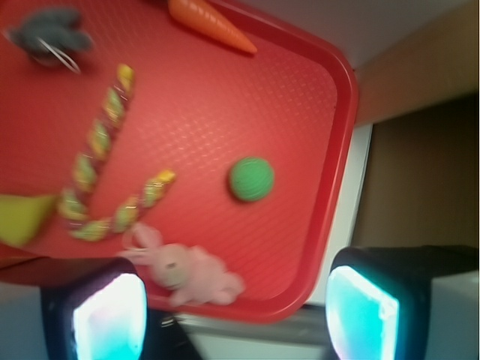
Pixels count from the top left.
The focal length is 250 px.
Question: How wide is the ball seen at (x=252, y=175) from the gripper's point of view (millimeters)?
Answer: About 41 millimeters.

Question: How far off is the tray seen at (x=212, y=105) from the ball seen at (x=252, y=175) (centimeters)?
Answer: About 8.3 centimeters.

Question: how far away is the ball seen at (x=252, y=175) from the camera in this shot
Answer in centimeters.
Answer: About 22.2 centimeters.

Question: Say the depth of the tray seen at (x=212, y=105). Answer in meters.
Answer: About 0.245 meters.

